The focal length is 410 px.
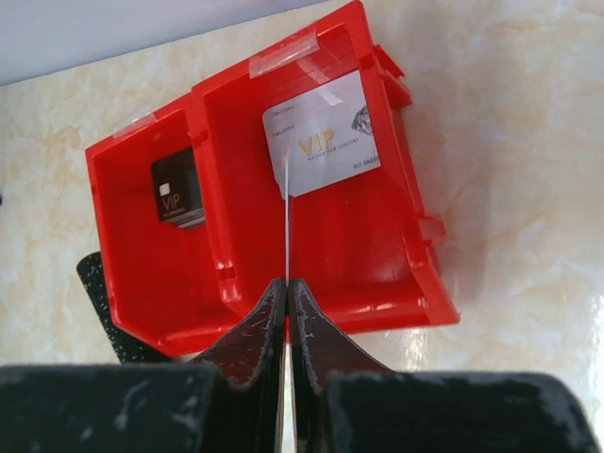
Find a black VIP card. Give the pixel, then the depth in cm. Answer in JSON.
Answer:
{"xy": [176, 186], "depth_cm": 34.3}

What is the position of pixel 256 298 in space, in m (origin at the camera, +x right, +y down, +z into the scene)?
(-0.029, 0.046, 0.259)

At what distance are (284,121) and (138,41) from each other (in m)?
0.214

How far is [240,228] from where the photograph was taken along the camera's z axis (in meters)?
0.261

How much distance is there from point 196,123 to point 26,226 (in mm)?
391

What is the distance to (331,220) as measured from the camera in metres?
0.300

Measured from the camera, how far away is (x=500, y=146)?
9.79 inches

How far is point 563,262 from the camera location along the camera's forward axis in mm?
233

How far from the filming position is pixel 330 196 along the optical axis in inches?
11.81

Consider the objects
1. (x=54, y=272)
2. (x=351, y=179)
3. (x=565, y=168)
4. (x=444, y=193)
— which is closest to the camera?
(x=565, y=168)

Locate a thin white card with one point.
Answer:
(288, 217)

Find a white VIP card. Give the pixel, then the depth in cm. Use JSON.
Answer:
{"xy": [322, 135], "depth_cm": 27.8}

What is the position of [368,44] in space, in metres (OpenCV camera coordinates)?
(0.034, -0.092, 0.207)

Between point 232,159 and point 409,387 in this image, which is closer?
point 409,387

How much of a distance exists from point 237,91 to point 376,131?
4.11 inches

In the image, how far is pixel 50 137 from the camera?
0.489 metres

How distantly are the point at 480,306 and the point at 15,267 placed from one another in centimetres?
57.0

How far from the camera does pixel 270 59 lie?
233mm

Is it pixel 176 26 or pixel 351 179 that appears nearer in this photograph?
pixel 351 179

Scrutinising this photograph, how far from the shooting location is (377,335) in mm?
289
